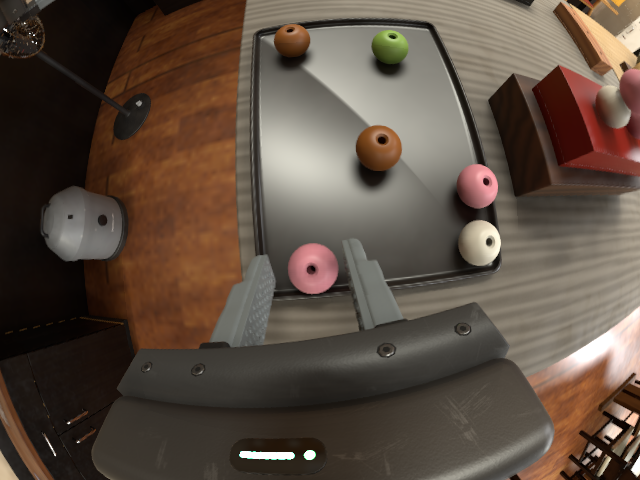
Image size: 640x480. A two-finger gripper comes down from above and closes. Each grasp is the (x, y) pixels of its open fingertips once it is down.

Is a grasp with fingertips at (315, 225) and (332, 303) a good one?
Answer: Yes

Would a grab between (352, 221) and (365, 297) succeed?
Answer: No

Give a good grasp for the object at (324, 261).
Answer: [[288, 237], [340, 295]]

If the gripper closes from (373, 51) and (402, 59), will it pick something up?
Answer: No

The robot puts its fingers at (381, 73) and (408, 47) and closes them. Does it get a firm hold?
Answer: Yes

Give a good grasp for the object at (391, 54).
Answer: [[358, 47], [416, 64]]

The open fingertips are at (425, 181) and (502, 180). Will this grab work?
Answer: Yes

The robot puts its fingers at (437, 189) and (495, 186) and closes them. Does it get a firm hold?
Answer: Yes

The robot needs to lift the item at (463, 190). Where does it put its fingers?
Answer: [[426, 181], [504, 195]]

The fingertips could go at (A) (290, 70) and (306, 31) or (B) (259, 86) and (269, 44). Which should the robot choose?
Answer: A

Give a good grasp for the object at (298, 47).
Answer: [[269, 47], [319, 48]]

